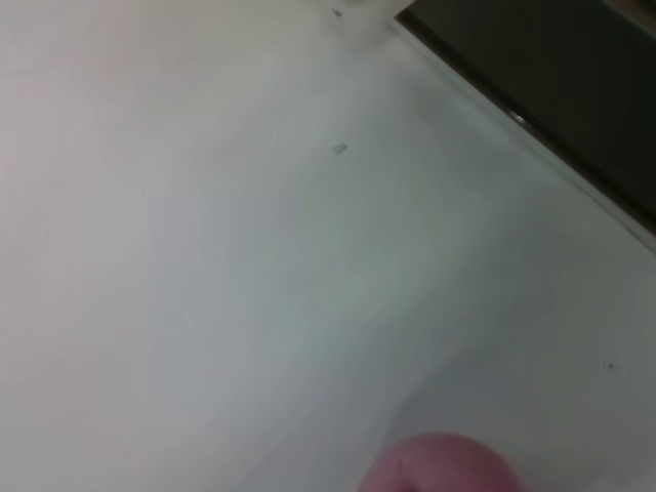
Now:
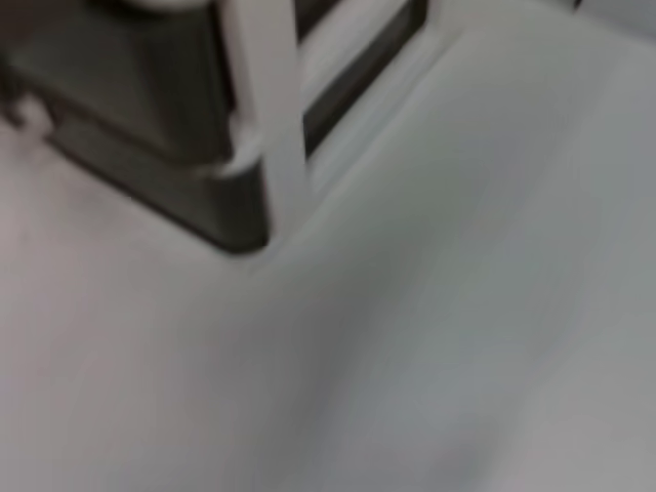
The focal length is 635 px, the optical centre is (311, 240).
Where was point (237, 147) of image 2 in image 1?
out of view
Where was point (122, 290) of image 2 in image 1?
[475, 265]
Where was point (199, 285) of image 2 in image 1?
[595, 282]
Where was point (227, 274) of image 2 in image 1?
[642, 274]
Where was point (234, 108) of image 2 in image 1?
out of view
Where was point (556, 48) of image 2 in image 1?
out of view
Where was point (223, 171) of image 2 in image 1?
out of view
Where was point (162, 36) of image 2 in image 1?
out of view
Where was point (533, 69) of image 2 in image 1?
out of view
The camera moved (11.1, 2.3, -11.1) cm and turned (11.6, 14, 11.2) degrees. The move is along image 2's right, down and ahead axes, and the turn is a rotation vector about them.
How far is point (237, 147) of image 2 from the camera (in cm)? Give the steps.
Same point in image 1: out of view, so can't triangulate
Depth by eye: about 26.2 cm
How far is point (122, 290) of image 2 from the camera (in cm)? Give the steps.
Same point in image 1: (475, 265)
Lens distortion: small
With the camera's turn undone = (475, 265) rotated by (-11.6, -14, -11.2) degrees = (333, 376)
Parallax in x = 333 - 122 = 211 px
Pixels from centre = 333 - 311 = 22 px
Depth = (focal length * move right - pixels from centre * move ahead) / parallax = (635 * 11.1 - 22 * (-11.1)) / 211 = (7048.5 - (-244.2)) / 211 = 7292.7 / 211 = 34.6 cm
